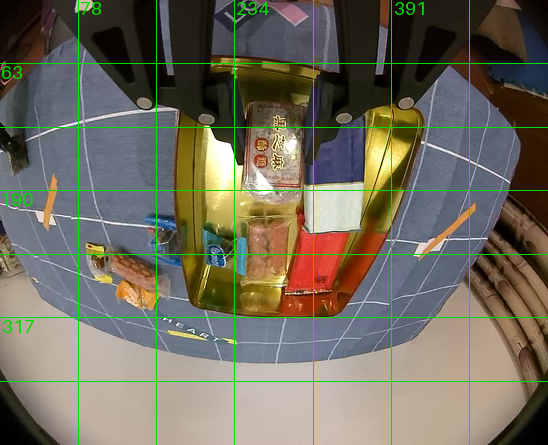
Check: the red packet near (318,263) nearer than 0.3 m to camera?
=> Yes
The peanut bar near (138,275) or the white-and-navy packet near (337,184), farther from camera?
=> peanut bar
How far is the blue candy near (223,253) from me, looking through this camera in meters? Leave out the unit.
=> 0.200
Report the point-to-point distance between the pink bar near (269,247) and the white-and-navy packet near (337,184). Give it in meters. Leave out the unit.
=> 0.090
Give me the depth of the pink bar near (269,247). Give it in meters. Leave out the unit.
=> 0.207
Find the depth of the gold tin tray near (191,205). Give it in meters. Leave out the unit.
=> 0.193
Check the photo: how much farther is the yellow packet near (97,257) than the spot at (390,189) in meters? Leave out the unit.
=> 0.045
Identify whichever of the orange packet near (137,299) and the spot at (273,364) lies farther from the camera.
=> spot at (273,364)
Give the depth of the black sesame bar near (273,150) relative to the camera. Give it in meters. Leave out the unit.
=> 0.102
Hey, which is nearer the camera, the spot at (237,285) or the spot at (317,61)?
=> spot at (317,61)
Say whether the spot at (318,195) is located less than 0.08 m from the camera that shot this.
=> No
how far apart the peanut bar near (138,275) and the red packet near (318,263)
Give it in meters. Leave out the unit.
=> 0.225
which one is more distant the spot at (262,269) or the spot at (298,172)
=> spot at (262,269)
